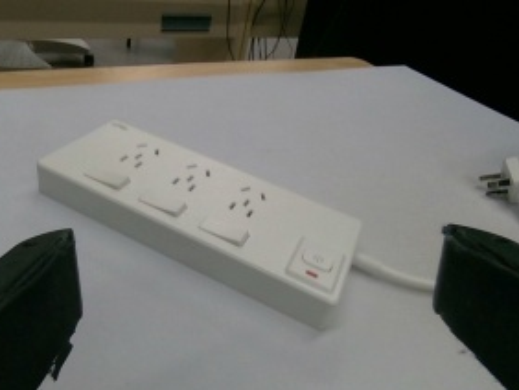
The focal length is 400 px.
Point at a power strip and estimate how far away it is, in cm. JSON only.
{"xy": [271, 243], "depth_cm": 24.4}
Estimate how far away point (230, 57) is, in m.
1.71
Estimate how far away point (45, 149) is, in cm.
32.6
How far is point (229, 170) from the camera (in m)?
0.30
